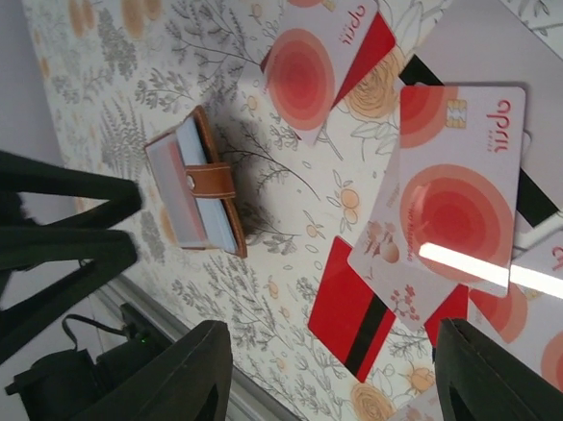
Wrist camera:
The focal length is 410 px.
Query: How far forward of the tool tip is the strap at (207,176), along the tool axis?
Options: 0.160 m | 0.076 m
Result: 0.160 m
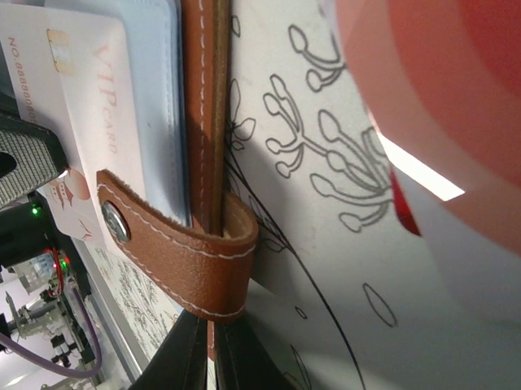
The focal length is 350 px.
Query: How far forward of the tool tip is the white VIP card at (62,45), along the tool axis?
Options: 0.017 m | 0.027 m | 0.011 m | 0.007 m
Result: 0.027 m
